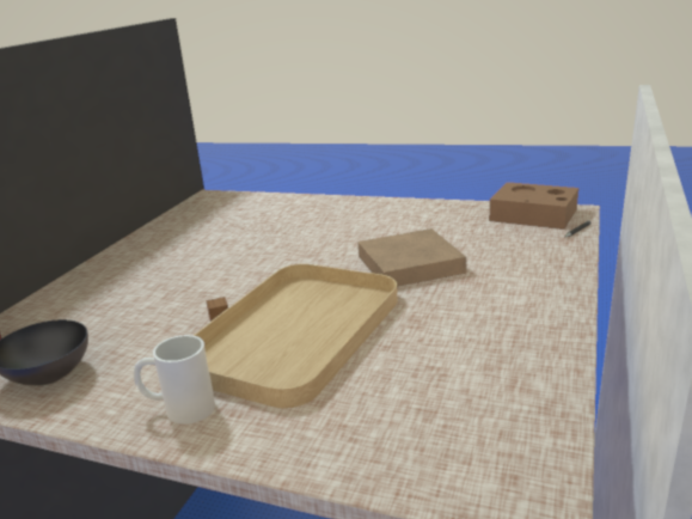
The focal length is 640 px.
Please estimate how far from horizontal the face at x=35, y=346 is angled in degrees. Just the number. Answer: 51
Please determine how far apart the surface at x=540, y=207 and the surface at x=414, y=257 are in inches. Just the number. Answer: 13.7
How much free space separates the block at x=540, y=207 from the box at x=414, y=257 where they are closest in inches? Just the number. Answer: 6.9
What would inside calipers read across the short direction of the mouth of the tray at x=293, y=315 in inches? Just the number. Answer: 9.3
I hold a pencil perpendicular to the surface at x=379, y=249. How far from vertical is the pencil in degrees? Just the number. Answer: 0
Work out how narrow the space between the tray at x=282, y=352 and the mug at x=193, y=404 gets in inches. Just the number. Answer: 0.5
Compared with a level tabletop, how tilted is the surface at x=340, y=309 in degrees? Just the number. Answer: 0
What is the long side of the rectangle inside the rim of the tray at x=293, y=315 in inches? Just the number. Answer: 14.7
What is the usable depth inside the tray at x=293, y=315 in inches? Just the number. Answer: 1.2
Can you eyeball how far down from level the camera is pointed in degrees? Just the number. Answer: 24
